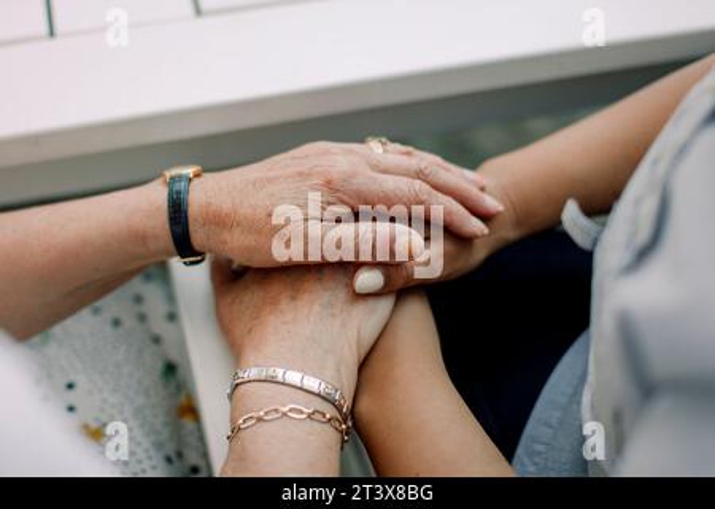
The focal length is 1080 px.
How far does the camera sit from the gold chain bracelet near (291, 414)?
[a] 90.6 cm [b] 60.2 cm
b
Give the depth of the spot at pixel (70, 72) relative to the camera.
[a] 69.4 cm [b] 127.1 cm
a
Tell me the distance between the spot at pixel (70, 72) and the spot at pixel (282, 380).
[a] 51.9 cm [b] 24.9 cm
b
How far from the camera would you say the spot at pixel (245, 69) is?
[a] 42.1 cm [b] 69.3 cm [c] 15.6 cm [d] 25.6 cm
b
What's the camera depth reading for the spot at pixel (13, 317)?
[a] 69.0 cm [b] 42.6 cm [c] 111.7 cm [d] 26.3 cm
a
From where this photo was taken, how far away is the spot at pixel (282, 380)?
[a] 61.4 cm [b] 105.6 cm [c] 181.7 cm
a
How long would a straight line from the spot at pixel (13, 317) to the gold chain bracelet near (291, 414) be?
[a] 20.9 cm [b] 12.5 cm
a
